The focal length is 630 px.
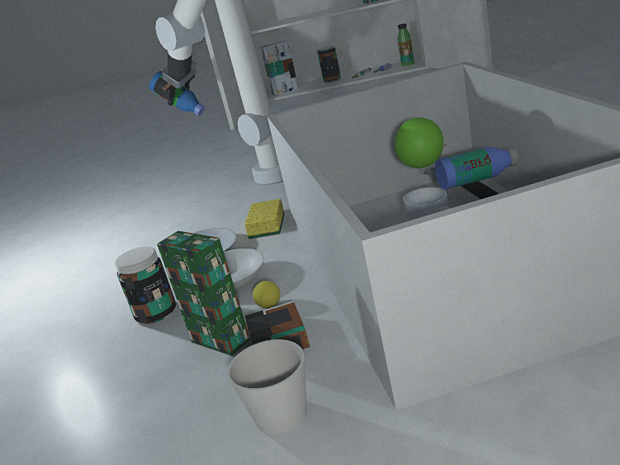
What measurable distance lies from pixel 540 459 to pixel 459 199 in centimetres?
63.2

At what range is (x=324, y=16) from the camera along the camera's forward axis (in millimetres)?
2136

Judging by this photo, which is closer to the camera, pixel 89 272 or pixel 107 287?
pixel 107 287

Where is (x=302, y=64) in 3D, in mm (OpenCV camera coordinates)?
(-28, -632, 2374)

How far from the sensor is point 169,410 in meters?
0.808

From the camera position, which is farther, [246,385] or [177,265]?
[177,265]

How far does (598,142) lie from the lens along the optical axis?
862mm

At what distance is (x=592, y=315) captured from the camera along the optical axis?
0.734 m

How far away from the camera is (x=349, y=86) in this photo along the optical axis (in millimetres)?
2210

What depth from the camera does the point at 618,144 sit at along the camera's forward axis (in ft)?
2.691

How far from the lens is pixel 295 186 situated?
105.5cm

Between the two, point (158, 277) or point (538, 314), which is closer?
point (538, 314)

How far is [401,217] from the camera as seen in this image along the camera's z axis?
1165 mm

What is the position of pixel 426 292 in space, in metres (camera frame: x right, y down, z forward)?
(0.123, 0.064, 0.671)

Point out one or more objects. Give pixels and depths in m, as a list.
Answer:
- ball (267, 294): 0.958 m
- cup (268, 370): 0.772 m
- box (205, 291): 0.851 m
- sponge (264, 219): 1.214 m

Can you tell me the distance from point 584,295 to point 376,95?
23.74 inches

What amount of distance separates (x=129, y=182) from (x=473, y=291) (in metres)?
1.281

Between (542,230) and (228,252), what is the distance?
600mm
